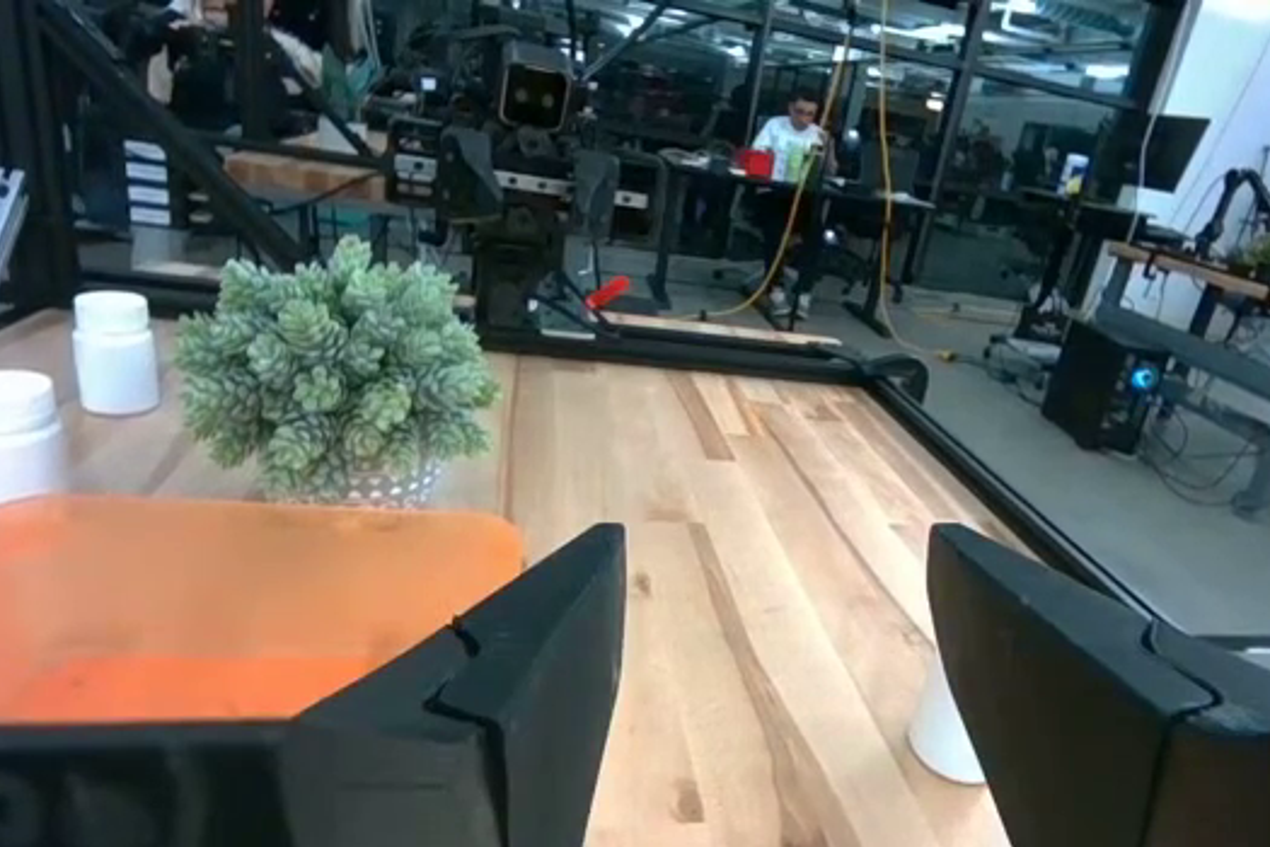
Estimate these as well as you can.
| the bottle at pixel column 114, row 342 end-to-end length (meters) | 0.078 |
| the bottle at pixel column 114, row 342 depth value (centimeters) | 48.2 |
